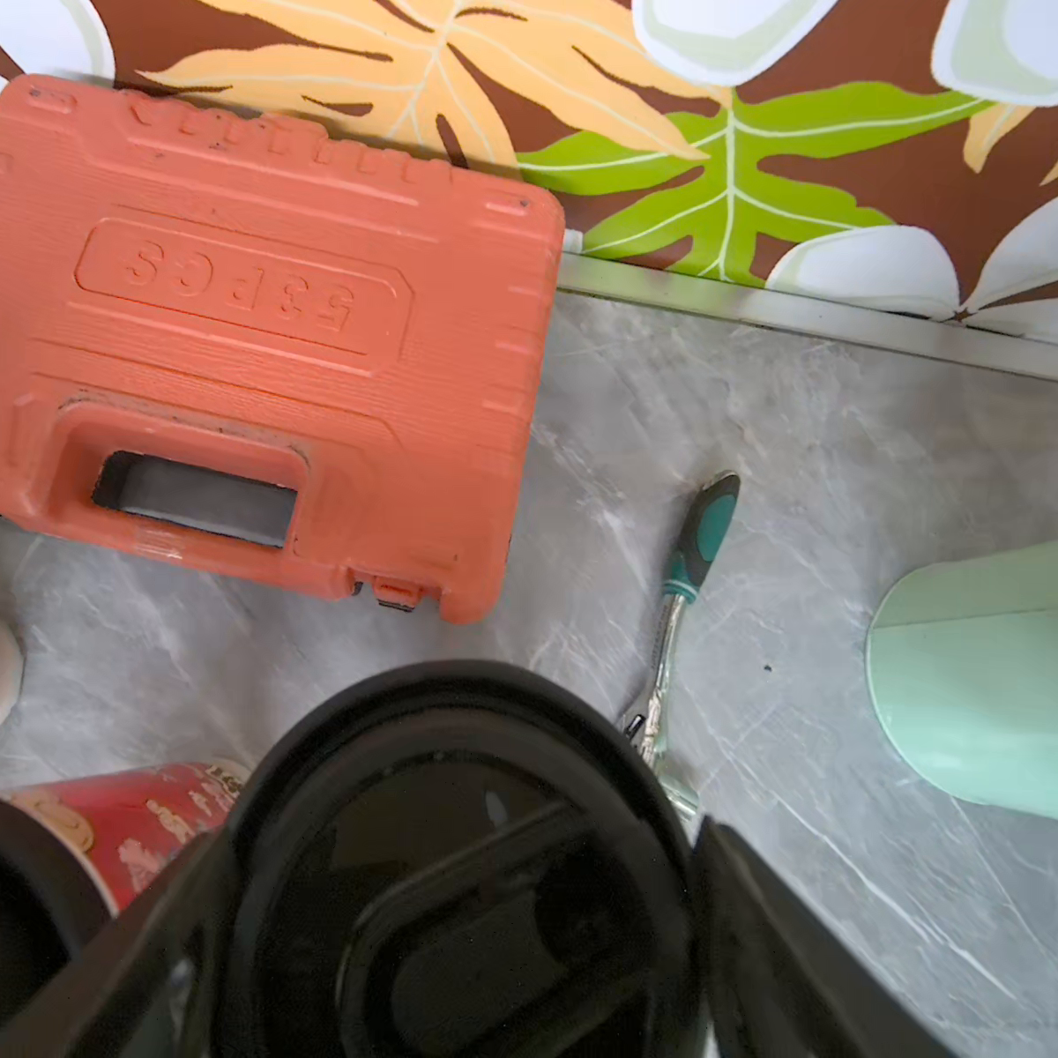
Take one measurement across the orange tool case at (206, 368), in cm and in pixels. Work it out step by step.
Actual span ~ 19.1 cm
Edges: (164, 560), (263, 117)
Apparent span = sqrt((263 - 164)**2 + (560 - 117)**2) = 454 px
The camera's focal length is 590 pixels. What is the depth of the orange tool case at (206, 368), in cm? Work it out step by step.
Distance from the camera = focal length * actual span / apparent span = 590 * 19.1 / 454 = 24.8 cm
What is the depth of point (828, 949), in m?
0.062
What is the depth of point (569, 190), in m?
0.312
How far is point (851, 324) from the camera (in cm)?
33.9
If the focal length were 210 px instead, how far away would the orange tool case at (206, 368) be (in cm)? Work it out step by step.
Distance from the camera = focal length * actual span / apparent span = 210 * 19.1 / 454 = 8.8 cm
